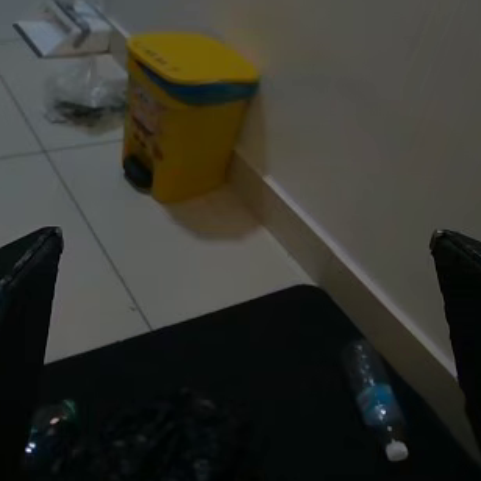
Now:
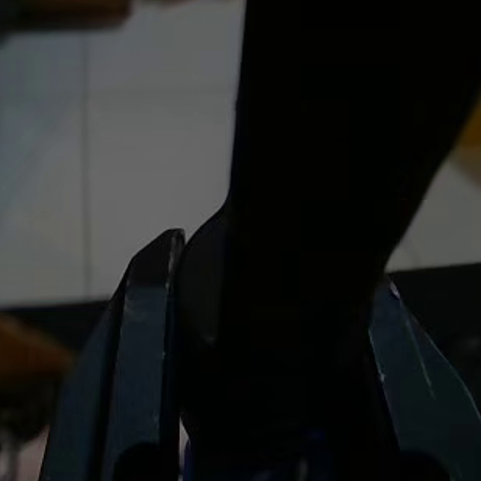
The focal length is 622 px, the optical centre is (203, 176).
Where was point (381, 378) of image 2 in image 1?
on the gripper
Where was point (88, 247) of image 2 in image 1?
out of view
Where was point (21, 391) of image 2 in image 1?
out of view
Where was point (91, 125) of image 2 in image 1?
out of view
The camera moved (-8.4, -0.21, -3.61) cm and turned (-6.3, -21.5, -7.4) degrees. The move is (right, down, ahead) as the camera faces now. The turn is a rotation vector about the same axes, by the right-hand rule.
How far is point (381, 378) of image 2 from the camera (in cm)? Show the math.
Match in image 1: it moves with the camera, so can't triangulate
Depth by eye ≈ 6.8 cm
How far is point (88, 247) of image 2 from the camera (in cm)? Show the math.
Match in image 1: out of view, so can't triangulate
Depth by eye ≈ 89.3 cm
